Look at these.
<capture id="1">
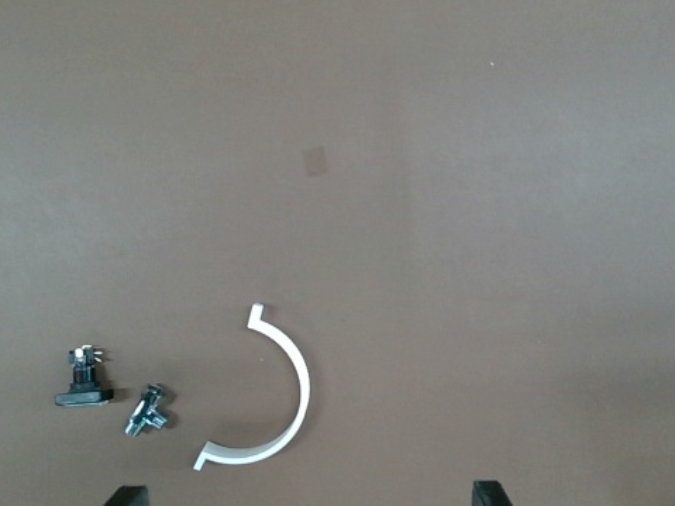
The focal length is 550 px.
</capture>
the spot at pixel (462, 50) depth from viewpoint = 59 cm.
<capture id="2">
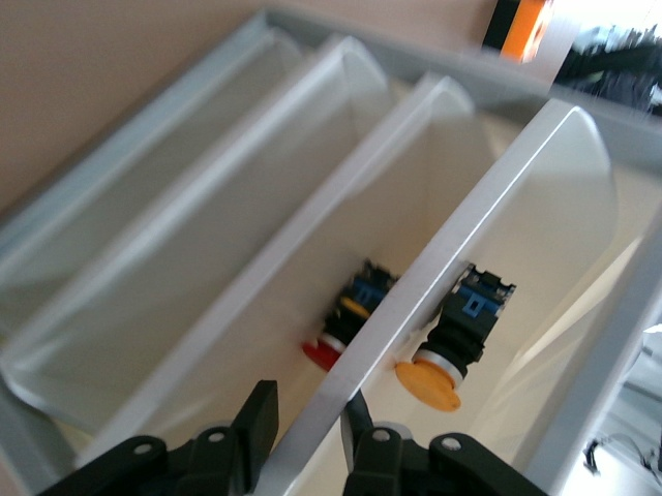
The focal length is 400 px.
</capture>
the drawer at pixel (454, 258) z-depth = 17 cm.
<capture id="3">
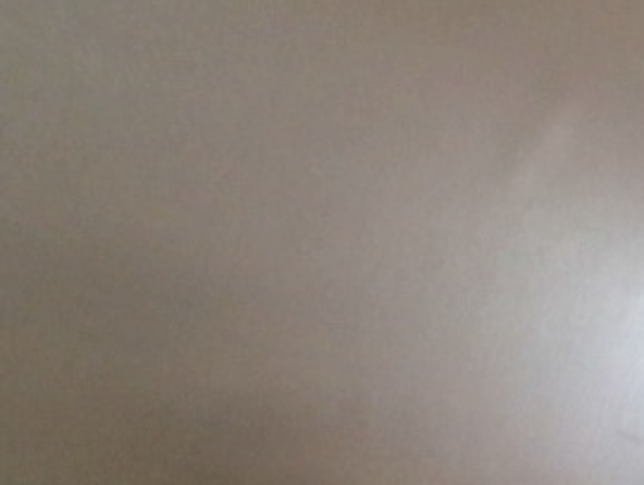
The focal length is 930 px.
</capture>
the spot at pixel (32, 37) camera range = 37 cm.
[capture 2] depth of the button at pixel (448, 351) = 21 cm.
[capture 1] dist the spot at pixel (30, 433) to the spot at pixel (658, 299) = 72 cm.
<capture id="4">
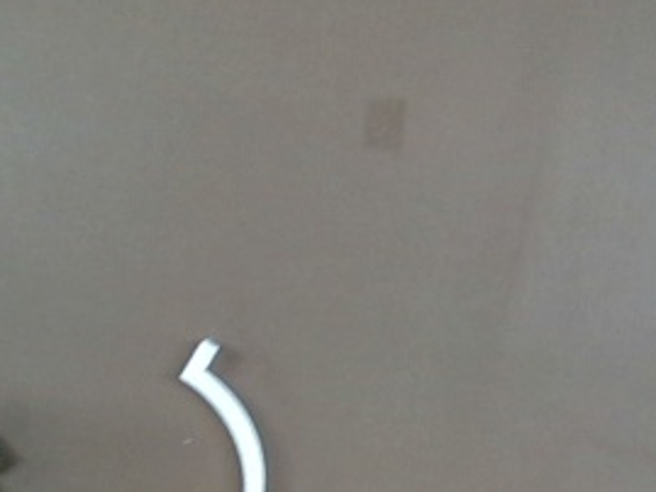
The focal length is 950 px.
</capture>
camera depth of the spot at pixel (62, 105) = 58 cm.
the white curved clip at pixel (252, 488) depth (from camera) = 55 cm.
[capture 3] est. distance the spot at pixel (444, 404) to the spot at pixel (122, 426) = 24 cm.
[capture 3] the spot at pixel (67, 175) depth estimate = 39 cm.
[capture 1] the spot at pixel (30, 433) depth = 61 cm.
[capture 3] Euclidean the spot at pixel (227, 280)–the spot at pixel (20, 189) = 11 cm.
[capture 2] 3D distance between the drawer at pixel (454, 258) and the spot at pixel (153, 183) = 18 cm.
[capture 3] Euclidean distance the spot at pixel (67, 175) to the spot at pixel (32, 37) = 5 cm.
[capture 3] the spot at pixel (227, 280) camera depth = 46 cm.
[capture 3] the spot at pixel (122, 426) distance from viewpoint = 44 cm.
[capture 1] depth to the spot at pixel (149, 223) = 60 cm.
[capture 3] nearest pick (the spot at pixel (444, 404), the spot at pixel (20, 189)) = The spot at pixel (20, 189).
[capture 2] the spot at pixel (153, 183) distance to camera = 25 cm.
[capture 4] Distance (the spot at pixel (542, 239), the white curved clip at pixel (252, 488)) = 23 cm.
